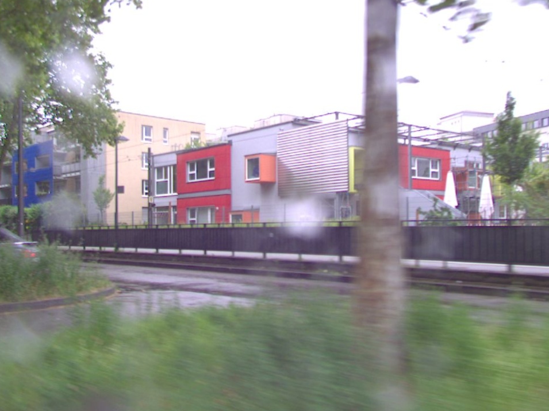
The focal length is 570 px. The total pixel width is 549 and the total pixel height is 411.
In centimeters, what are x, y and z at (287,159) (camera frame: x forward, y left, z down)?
(3609, -76, -283)

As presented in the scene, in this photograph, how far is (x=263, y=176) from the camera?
36.3 meters

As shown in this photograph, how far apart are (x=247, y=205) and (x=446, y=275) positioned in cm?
2809

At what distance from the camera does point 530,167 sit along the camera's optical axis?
22276 mm

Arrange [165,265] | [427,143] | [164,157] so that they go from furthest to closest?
[164,157]
[427,143]
[165,265]

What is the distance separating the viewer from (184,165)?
45.0 meters

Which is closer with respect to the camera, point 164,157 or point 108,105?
point 108,105

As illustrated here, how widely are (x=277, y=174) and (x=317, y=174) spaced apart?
12.3 ft

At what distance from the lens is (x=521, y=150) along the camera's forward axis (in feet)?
72.6

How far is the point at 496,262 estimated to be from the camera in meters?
11.3

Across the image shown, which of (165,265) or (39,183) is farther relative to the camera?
(39,183)

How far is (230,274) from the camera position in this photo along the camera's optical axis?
16459 millimetres

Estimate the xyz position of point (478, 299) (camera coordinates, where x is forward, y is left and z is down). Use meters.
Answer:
(10.54, -3.73, 1.68)

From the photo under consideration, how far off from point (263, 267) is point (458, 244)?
5.97 meters

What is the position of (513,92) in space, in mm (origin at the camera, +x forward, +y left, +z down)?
(22553, -9279, -4253)

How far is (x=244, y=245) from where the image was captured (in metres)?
17.0

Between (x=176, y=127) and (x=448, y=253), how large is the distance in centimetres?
5275

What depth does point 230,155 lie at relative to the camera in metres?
40.8

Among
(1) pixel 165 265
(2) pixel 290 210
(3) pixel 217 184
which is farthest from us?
(3) pixel 217 184

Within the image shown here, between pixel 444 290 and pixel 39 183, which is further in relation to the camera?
pixel 39 183

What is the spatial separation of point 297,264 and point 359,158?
2480cm

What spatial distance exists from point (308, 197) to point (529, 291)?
1215 inches

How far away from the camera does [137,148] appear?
5843cm
